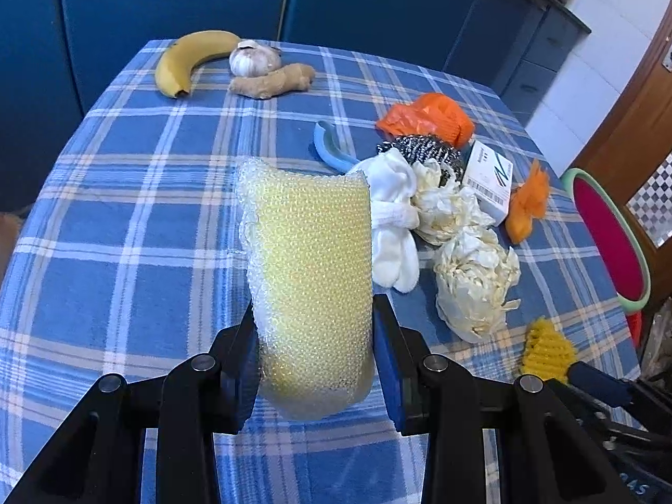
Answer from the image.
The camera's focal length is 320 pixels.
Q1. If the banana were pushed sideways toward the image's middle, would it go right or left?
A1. right

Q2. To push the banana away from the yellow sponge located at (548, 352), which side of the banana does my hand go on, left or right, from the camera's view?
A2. right

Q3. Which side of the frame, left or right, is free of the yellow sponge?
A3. left

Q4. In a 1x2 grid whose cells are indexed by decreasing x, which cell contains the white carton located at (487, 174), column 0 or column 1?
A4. column 0

